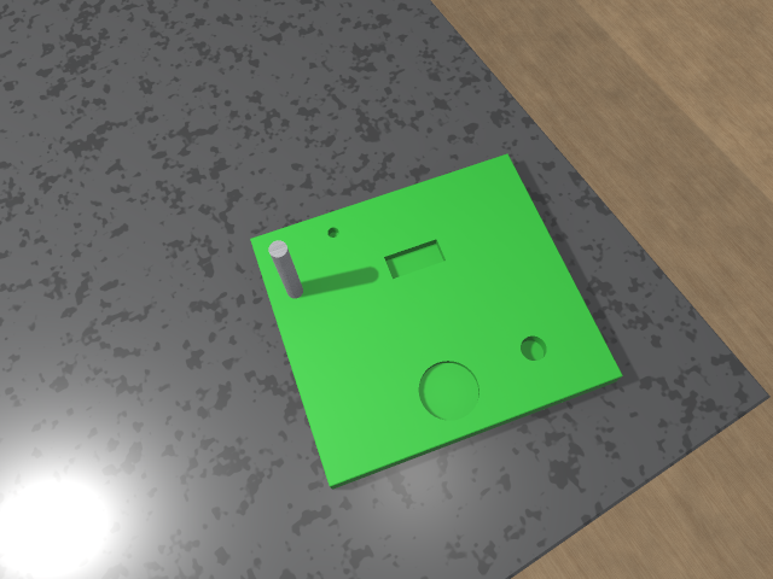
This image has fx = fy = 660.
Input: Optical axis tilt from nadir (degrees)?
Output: 22
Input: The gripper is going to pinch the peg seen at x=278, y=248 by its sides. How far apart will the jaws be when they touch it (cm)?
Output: 1.1
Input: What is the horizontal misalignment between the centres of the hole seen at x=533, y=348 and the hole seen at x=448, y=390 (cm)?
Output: 6.0
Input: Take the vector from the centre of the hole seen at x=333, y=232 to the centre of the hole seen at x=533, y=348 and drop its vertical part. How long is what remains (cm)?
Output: 15.2
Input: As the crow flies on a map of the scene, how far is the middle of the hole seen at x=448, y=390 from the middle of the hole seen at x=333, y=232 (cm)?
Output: 13.1
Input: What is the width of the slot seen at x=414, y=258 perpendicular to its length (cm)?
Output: 1.7
